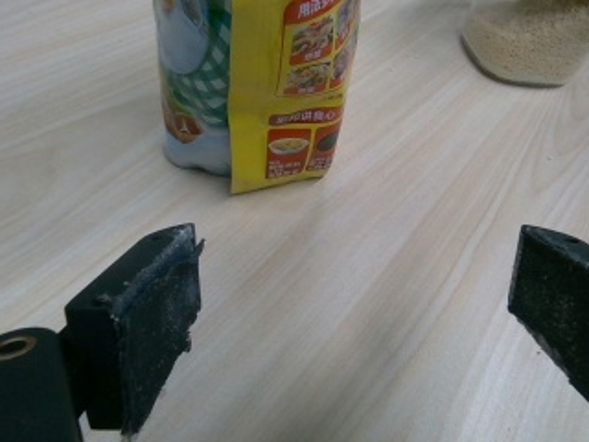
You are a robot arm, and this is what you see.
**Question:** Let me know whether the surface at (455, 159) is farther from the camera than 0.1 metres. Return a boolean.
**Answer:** true

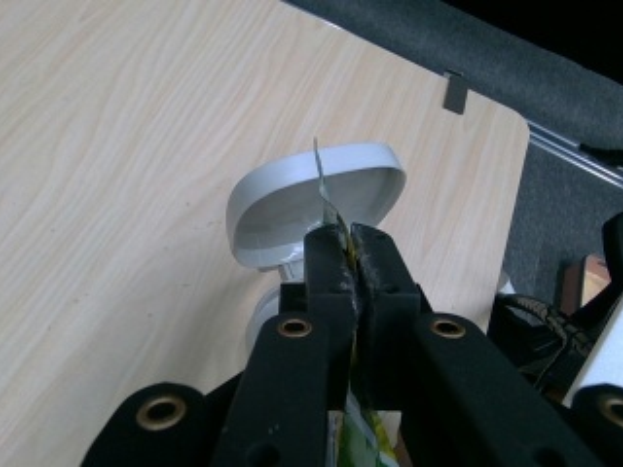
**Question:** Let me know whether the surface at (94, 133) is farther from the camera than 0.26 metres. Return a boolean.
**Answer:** true

